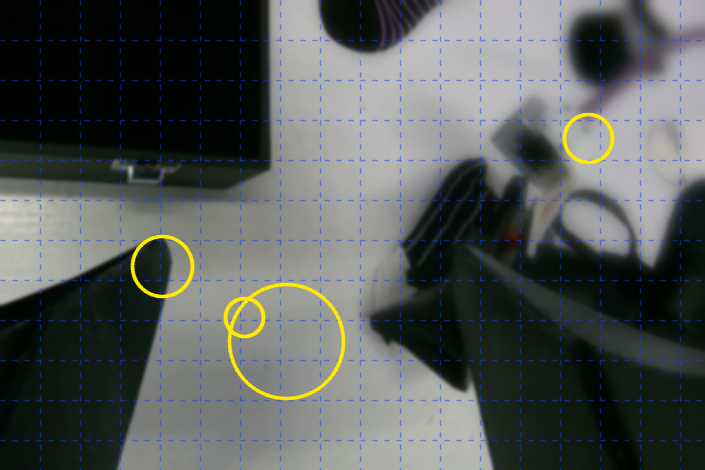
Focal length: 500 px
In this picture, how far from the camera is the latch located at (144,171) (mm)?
241 millimeters.
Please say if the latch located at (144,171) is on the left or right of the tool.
Left.
